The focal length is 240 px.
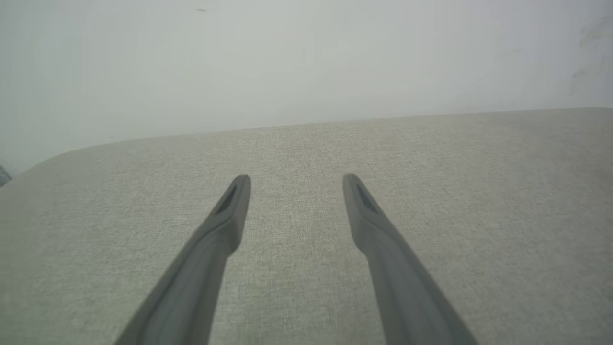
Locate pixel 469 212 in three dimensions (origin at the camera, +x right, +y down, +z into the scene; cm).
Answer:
(13.8, 4.0, 19.6)

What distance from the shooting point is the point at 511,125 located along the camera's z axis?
0.333 m

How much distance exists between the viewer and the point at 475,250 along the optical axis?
16.7cm

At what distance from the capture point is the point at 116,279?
0.529ft

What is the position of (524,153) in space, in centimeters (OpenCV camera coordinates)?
(25.6, -1.4, 26.5)

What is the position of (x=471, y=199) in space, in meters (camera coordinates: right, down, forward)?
(0.148, 0.031, 0.207)

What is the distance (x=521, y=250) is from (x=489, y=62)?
1.662 ft

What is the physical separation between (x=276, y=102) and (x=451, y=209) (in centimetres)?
40.6

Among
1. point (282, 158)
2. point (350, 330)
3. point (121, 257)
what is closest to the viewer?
point (350, 330)

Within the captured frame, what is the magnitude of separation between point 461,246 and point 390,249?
0.142 metres

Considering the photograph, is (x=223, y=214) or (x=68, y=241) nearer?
(x=223, y=214)

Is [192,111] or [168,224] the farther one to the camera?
[192,111]

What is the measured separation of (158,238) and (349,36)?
457mm

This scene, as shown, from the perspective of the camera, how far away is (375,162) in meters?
0.262

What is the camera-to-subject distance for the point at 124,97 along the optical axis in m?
0.485

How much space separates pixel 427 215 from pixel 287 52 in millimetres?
400

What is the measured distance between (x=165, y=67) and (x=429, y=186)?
512 millimetres

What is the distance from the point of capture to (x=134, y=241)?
0.618 ft

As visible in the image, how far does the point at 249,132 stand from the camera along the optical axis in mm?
376

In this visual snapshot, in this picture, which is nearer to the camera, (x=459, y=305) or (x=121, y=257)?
(x=459, y=305)

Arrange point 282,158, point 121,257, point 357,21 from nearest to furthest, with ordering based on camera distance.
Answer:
point 121,257 → point 282,158 → point 357,21

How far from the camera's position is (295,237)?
18.4 cm

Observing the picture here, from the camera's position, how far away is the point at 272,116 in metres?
0.528
